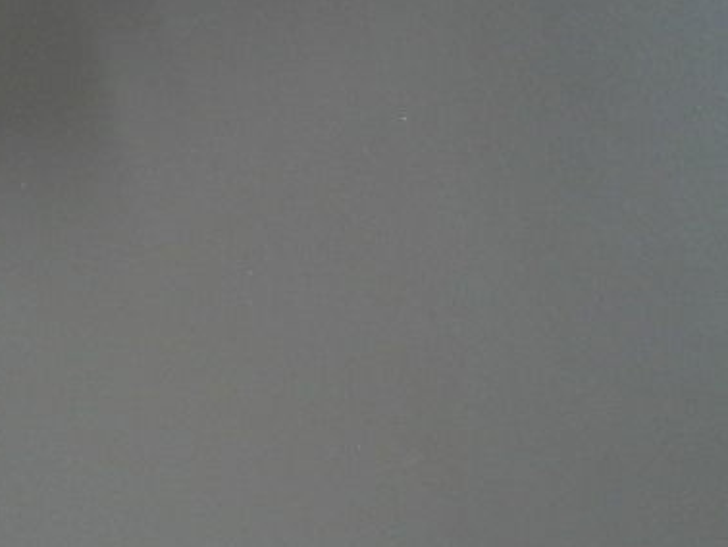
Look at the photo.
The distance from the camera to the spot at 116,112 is 35.9 cm.
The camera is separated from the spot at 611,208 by 36.1 cm.
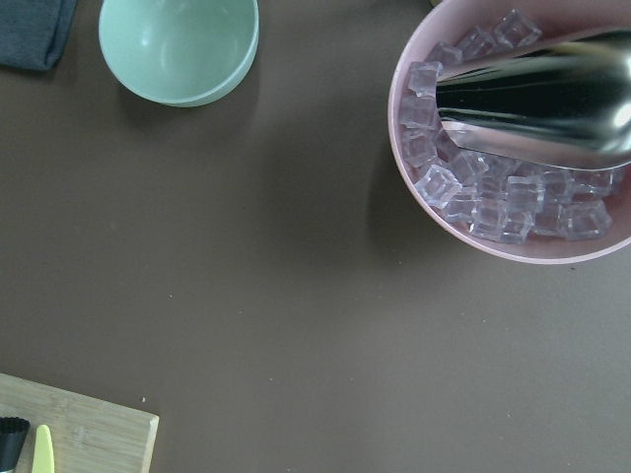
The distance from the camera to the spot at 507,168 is 33.2 cm.
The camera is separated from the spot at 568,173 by 32.6 cm.
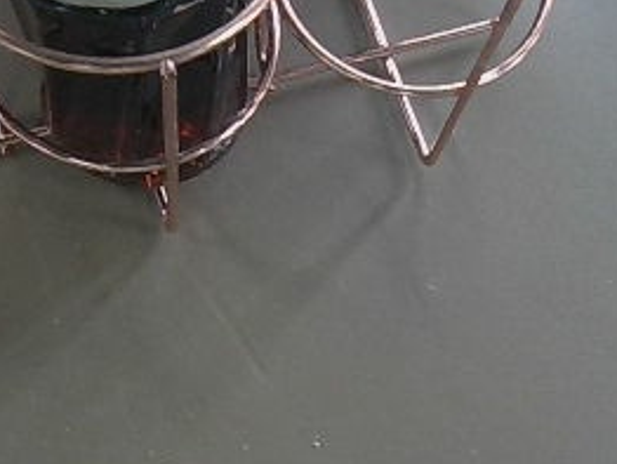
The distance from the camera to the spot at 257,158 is 36.9 cm.
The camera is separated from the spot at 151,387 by 34.0 cm.
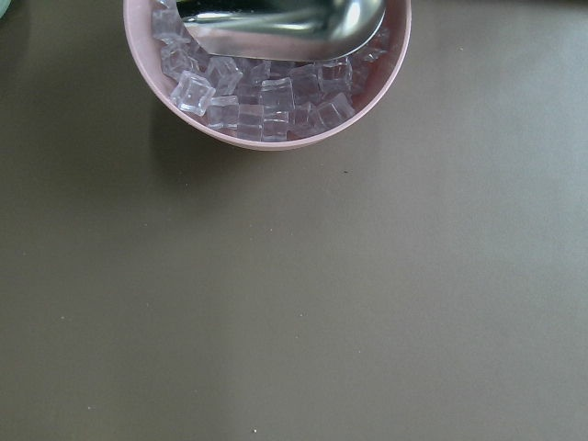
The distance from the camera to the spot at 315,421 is 35.7 cm.
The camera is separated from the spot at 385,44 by 32.4 cm.
